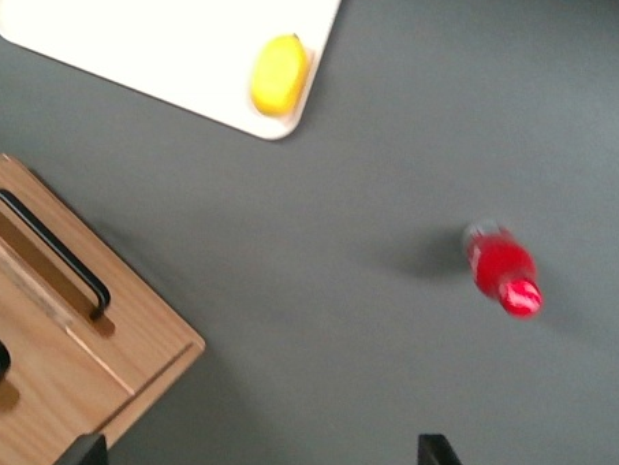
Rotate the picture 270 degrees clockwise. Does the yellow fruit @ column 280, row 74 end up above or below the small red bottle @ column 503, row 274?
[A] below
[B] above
[A] below
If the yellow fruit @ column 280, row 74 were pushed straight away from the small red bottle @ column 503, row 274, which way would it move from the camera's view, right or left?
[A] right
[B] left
[B] left
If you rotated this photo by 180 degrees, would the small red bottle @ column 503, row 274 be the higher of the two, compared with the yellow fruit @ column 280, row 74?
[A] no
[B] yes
[B] yes
